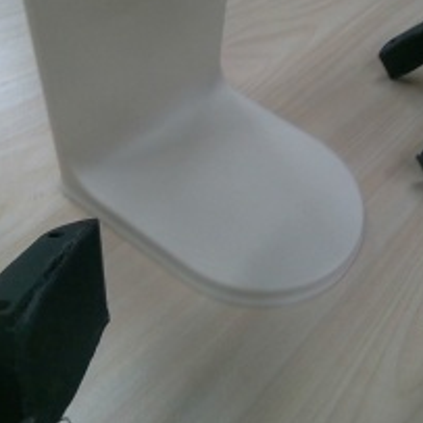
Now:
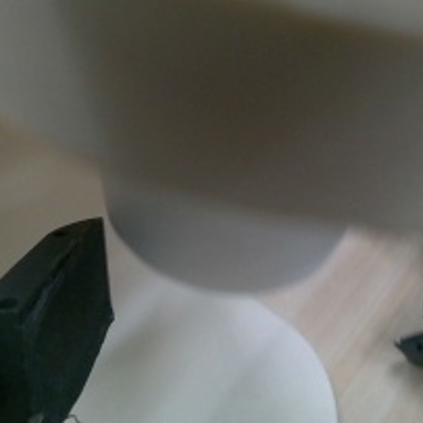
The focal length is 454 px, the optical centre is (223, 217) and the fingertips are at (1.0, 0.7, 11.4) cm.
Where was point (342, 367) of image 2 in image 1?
[369, 180]
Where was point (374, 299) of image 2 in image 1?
[398, 133]
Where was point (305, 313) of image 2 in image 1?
[338, 135]
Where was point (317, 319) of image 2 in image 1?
[349, 142]
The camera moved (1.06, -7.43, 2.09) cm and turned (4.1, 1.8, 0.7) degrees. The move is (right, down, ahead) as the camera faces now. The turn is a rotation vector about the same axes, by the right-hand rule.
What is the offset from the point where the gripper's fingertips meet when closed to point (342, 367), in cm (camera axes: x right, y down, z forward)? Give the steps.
Match in image 1: (369, 180)
Lens distortion: small
With the camera's turn undone = (369, 180) rotated by (-4.1, -1.8, -0.7) degrees = (353, 211)
Parallax in y = 211 − 367 = -156 px
Pixels from centre = 211 − 217 = -6 px
Depth = (focal length × move down − pixels from centre × move ahead) / parallax = (454 × (-7.43) − (-6) × 2.09) / (-156) = (-3373.22 − (-12.54)) / (-156) = -3360.68 / (-156) = 21.5 cm
Right of the camera = (x − centre x) × depth / focal length = (342 − 223) × 21.5 / 454 = 5.6 cm
Down from the camera = (y − centre y) × depth / focal length = (367 − 217) × 21.5 / 454 = 7.1 cm
Offset = (right, down, depth) − fingertips = (5.6, 7.1, 21.5) − (1.0, 0.7, 11.4) = (4.6, 6.4, 10.1) cm
Between the fingers? no
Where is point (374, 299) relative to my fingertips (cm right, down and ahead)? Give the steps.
Match in image 1: (398, 133)
Lens distortion: small
With the camera's turn undone = (398, 133) rotated by (-4.1, -1.8, -0.7) degrees = (379, 165)
Parallax in y = 165 − 299 = -134 px
Pixels from centre = 165 − 217 = -52 px
Depth = (focal length × move down − pixels from centre × move ahead) / parallax = (454 × (-7.43) − (-52) × 2.09) / (-134) = (-3373.22 − (-108.68)) / (-134) = -3264.54 / (-134) = 24.4 cm
Right of the camera = (x − centre x) × depth / focal length = (374 − 223) × 24.4 / 454 = 8.1 cm
Down from the camera = (y − centre y) × depth / focal length = (299 − 217) × 24.4 / 454 = 4.4 cm
Offset = (right, down, depth) − fingertips = (8.1, 4.4, 24.4) − (1.0, 0.7, 11.4) = (7.1, 3.7, 13.0) cm
Between the fingers? no
